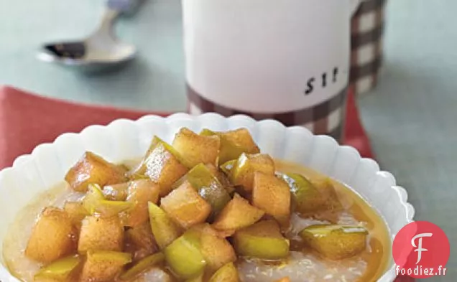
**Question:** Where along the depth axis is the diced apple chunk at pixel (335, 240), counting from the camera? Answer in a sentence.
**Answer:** I'd say 46 centimeters.

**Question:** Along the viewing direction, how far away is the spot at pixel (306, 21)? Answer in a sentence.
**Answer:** It's 54 centimeters away.

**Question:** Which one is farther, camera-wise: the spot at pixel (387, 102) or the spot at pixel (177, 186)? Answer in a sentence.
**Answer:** The spot at pixel (387, 102) is further.

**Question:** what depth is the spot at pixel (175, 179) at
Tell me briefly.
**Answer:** Around 47 centimeters.

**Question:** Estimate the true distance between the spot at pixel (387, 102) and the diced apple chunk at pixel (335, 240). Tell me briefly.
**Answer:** Close to 23 centimeters.

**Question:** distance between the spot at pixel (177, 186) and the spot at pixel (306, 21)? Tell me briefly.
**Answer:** Best guess: 12 centimeters.

